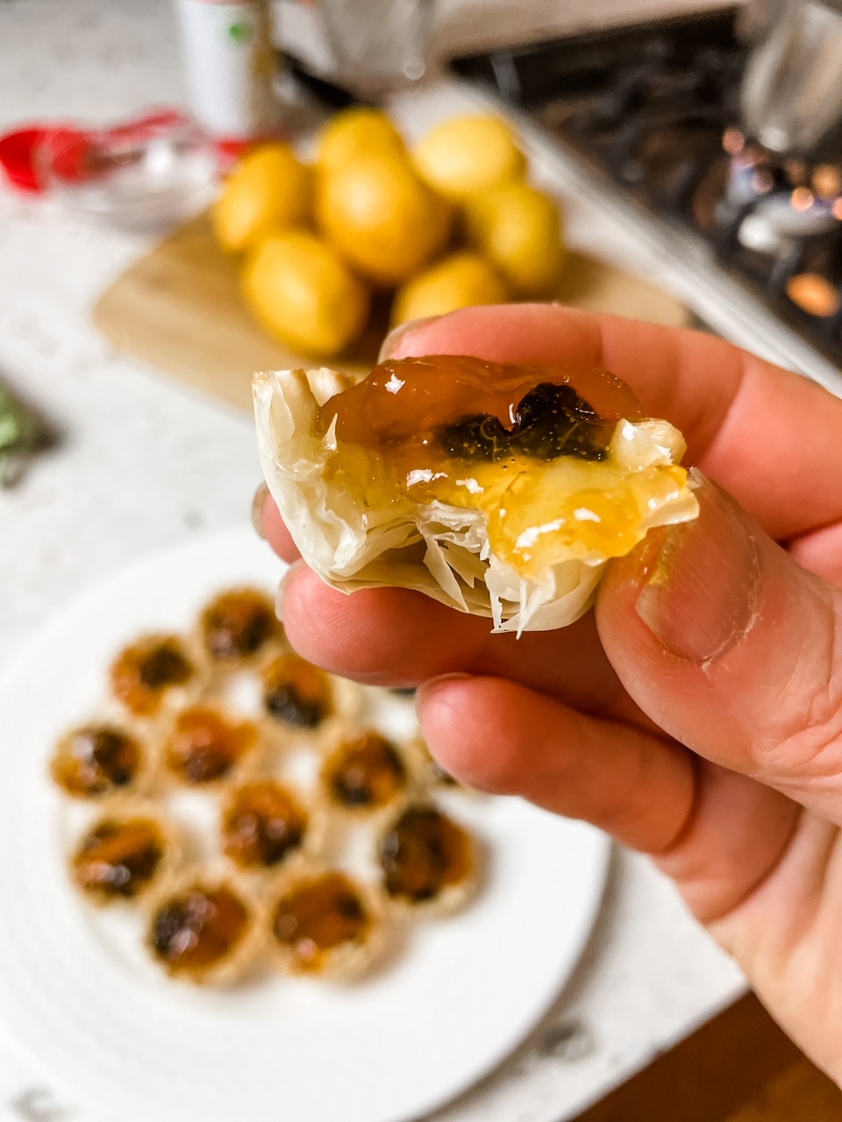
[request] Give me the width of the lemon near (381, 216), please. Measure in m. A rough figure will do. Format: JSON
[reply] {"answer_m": 0.06}
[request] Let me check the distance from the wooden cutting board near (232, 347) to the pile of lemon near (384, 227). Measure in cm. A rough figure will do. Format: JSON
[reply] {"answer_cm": 10}
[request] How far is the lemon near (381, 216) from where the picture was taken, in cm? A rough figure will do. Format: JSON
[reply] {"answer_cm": 63}
